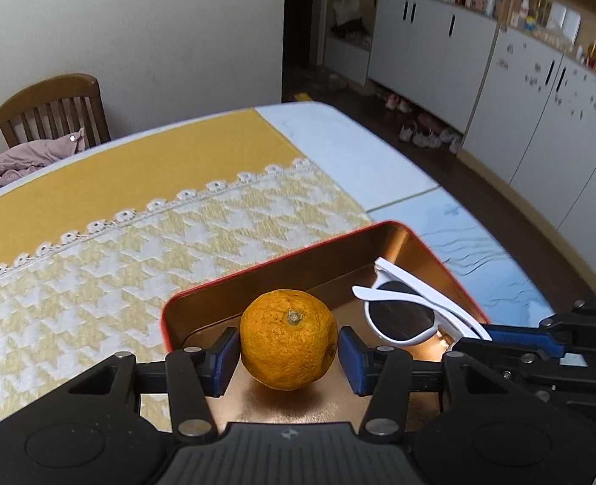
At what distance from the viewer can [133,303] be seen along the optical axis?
0.786 ft

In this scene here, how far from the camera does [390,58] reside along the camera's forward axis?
6.634 ft

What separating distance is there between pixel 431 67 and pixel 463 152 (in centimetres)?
61.0

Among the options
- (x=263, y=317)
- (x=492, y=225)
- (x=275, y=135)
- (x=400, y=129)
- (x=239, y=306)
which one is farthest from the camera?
(x=400, y=129)

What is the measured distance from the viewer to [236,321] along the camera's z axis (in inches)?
8.86

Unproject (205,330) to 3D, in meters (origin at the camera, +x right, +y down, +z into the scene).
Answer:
(-0.066, 0.062, 0.216)

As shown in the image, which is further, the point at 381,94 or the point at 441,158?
the point at 381,94

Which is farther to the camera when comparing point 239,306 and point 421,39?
point 421,39

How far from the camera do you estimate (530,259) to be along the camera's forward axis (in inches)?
52.52

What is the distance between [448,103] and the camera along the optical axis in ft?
5.83

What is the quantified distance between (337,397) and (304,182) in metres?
0.24

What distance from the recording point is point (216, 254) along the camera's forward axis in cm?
28.1

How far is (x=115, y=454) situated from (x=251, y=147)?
394 millimetres

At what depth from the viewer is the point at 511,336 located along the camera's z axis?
13.4 cm

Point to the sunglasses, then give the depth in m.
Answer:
(407, 315), 0.176 m

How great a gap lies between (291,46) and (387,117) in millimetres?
1206

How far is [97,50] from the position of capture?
73.8 cm

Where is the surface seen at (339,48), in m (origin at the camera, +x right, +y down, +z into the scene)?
(0.379, -1.727, 2.455)
